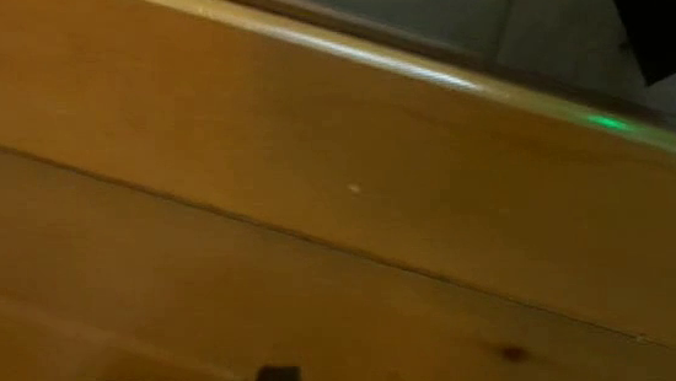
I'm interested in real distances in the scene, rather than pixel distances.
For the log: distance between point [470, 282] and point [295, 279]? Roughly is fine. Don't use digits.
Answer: Eight centimetres
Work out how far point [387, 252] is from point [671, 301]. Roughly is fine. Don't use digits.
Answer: Thirteen centimetres
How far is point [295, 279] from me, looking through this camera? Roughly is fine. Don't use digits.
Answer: Forty-one centimetres
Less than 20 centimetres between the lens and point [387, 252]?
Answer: Nope
